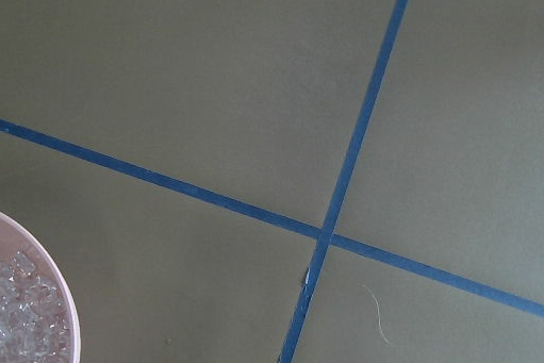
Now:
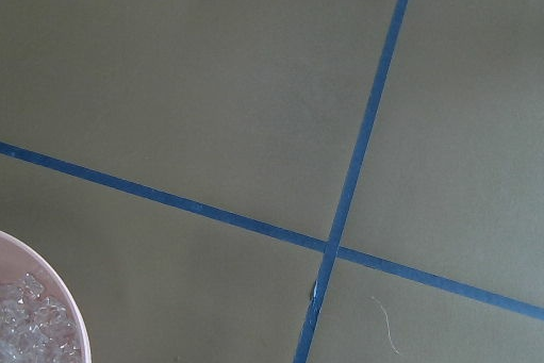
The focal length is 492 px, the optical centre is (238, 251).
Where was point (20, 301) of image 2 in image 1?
[11, 279]
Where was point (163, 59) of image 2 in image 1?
[161, 37]
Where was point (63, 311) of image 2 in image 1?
[54, 290]
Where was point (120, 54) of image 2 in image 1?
[118, 31]
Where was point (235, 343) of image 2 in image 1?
[226, 327]
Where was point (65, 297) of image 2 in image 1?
[55, 276]
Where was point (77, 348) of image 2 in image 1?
[67, 328]
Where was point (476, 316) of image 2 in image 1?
[467, 308]
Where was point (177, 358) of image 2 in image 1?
[167, 340]
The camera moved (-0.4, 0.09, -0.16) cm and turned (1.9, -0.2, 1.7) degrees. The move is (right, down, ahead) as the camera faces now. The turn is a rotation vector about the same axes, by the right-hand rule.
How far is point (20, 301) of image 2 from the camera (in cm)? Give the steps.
In image 1: (11, 279)
Lens distortion: small
With the camera's turn undone = (11, 279) rotated by (-1.9, 0.2, -1.7) degrees = (14, 302)
Shift in x = 14 - 20 = -6 px, too small to triangulate
Estimated depth: about 36.7 cm
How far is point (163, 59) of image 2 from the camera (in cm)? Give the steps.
In image 1: (161, 37)
Lens distortion: small
With the camera's turn undone = (161, 37) rotated by (-1.9, 0.2, -1.7) degrees = (158, 59)
Shift in x = 158 - 163 = -5 px, too small to triangulate
Estimated depth: about 45.0 cm
